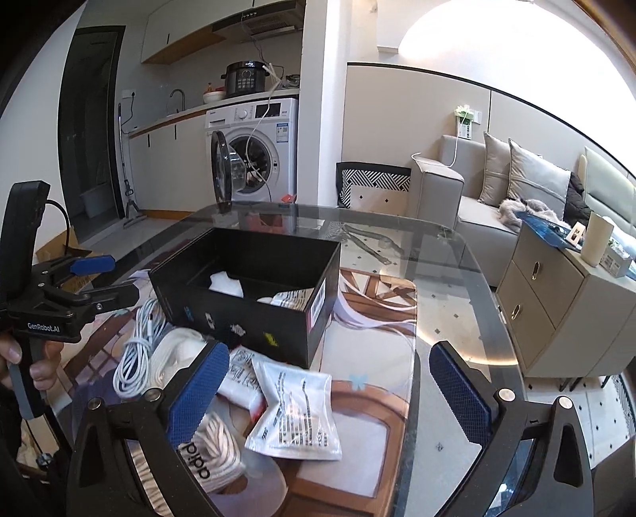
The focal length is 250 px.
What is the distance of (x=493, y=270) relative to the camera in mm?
966

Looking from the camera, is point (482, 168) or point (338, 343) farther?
point (482, 168)

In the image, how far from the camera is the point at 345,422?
16.7 cm

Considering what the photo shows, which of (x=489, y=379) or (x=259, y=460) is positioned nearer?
(x=259, y=460)

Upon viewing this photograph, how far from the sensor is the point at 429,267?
1.285 feet

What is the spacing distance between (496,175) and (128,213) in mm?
3028

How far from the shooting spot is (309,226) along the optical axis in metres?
0.532

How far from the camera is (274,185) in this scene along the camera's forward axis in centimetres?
129.2

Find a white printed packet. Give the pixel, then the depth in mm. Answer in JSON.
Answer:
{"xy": [294, 414], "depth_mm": 154}

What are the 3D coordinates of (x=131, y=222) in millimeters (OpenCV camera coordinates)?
(-1888, -504, 1715)

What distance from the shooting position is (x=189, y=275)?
0.858 ft

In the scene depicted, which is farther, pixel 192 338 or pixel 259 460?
pixel 192 338

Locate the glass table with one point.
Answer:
[449,278]

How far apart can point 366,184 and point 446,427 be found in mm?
1735

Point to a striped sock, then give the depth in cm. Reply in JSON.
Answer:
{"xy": [211, 449], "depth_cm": 11.9}

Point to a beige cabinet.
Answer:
[545,294]

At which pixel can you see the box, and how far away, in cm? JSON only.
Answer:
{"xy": [247, 318], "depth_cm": 18.8}

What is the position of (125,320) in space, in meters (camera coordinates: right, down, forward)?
(-0.272, 0.060, 0.234)

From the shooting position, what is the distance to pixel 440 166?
3.517 feet

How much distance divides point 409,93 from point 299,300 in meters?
1.713

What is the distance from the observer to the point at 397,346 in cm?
23.7

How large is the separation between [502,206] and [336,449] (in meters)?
1.244
